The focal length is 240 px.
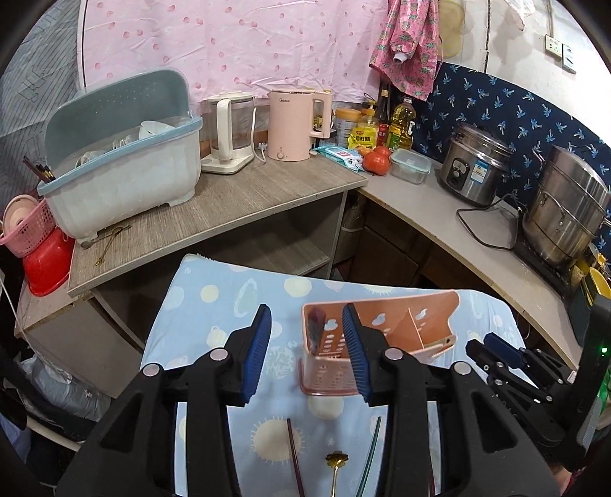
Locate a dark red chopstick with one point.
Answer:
[316, 330]

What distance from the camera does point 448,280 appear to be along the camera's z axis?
1.986 feet

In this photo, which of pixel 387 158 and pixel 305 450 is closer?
pixel 305 450

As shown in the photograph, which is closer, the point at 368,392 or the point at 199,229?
the point at 368,392

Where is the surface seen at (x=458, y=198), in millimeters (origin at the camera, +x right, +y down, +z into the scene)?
(551, -179, 707)

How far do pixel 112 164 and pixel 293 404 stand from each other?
50.0cm

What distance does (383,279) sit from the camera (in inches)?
35.75

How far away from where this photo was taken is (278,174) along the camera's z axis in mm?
626

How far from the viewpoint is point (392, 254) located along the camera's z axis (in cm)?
81.6

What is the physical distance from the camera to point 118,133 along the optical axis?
432 millimetres

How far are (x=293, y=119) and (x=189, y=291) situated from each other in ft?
1.784

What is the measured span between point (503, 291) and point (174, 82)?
3.016 ft

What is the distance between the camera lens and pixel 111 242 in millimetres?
372

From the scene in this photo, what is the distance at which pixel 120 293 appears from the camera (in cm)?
52.4

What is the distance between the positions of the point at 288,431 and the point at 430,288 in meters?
0.649

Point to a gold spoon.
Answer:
(335, 468)

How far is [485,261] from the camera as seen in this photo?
464 millimetres

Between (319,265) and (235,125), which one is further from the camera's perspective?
(319,265)

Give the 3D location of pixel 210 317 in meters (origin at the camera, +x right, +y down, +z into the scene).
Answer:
(-0.154, 0.112, 0.346)
